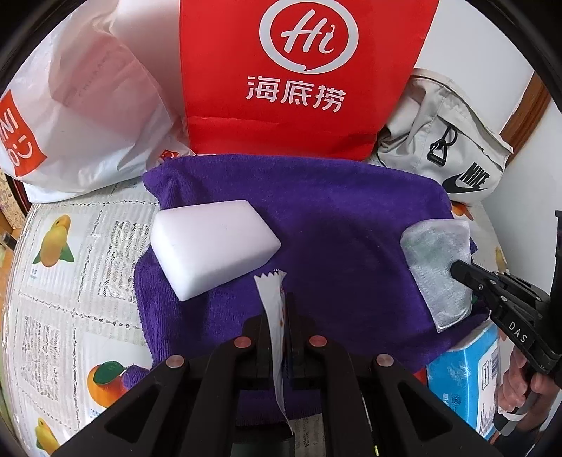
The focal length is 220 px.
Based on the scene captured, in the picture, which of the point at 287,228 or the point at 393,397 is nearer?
the point at 393,397

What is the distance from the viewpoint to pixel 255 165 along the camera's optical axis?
190 millimetres

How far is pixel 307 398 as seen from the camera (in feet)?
0.36

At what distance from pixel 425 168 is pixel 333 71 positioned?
189 mm

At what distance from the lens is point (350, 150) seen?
0.764 feet

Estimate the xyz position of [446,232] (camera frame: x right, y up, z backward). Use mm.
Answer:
(160, 11, -159)

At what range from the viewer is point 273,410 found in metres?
0.10

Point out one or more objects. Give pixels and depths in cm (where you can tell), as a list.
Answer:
- blue tissue pack (463,383)
- white sponge block (210,246): 12.2 cm
- mesh (437,266)
- cloth (70,281)
- thin white sachet (272,316): 9.3 cm
- purple towel (334,225): 20.9 cm

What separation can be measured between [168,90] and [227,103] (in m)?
0.07

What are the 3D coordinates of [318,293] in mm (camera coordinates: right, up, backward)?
(34, -40, -174)

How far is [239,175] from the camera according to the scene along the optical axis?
0.19 meters

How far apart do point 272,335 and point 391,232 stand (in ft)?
0.64

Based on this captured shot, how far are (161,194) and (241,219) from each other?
0.256 feet

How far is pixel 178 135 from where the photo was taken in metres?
0.22

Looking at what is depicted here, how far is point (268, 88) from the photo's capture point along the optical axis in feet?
0.54

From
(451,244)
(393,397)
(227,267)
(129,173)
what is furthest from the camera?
(129,173)

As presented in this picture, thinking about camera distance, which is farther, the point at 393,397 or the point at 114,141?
the point at 114,141

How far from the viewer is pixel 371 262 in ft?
0.64
